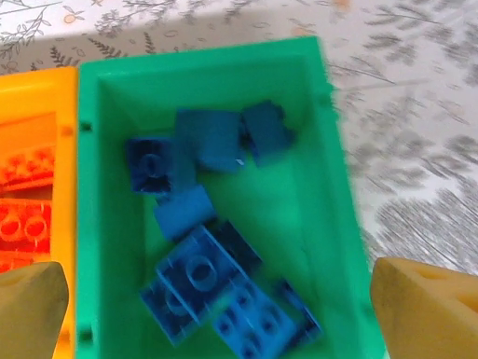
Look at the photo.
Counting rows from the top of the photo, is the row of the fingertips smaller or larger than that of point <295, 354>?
smaller
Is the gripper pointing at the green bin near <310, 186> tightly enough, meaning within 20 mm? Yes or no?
no
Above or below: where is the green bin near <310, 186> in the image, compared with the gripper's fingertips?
above
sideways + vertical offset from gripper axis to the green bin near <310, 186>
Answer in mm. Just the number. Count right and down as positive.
[50, 33]
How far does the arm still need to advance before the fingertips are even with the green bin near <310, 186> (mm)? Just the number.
93
